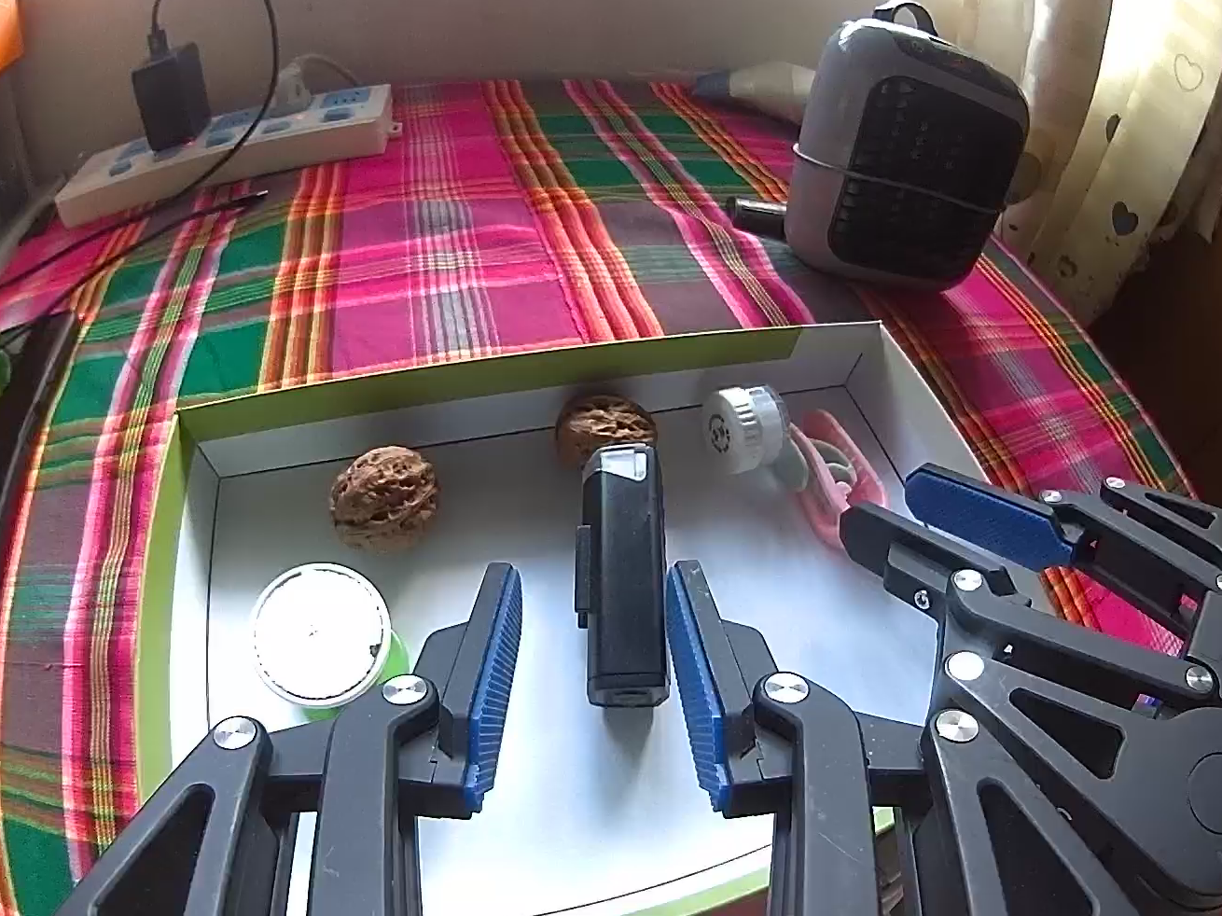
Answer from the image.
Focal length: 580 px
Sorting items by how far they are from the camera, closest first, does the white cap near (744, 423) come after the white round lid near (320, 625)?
Yes
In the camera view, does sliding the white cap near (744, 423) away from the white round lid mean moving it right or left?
Right
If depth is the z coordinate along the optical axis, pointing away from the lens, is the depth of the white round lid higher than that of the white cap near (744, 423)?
No
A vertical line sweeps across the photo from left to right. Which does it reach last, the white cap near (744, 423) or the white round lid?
The white cap
